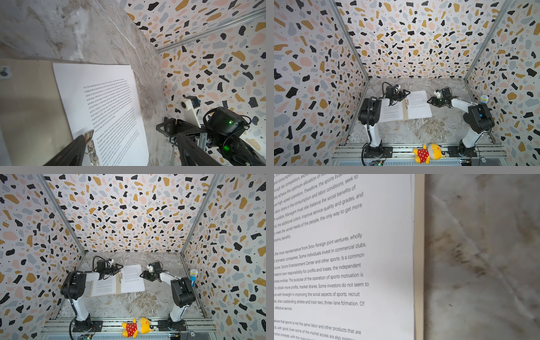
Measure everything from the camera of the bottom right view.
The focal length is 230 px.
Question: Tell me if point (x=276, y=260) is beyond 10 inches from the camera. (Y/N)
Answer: N

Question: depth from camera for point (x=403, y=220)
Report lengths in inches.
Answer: 5.8 inches

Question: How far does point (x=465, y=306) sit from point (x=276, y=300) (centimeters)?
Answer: 17.2 centimeters

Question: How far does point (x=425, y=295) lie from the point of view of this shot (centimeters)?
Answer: 13.9 centimeters

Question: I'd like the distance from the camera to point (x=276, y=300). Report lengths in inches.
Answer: 7.9 inches

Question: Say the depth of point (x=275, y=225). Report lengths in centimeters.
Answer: 20.6 centimeters

